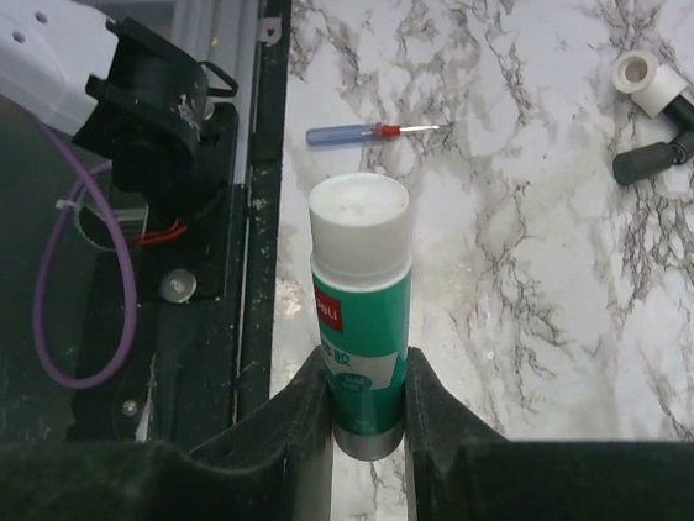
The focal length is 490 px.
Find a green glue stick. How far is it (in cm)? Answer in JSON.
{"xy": [361, 259], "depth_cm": 8.3}
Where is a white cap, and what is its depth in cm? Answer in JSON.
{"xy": [652, 84], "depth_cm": 41.4}
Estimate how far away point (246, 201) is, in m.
0.441
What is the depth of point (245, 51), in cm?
49.7
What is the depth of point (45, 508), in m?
0.031
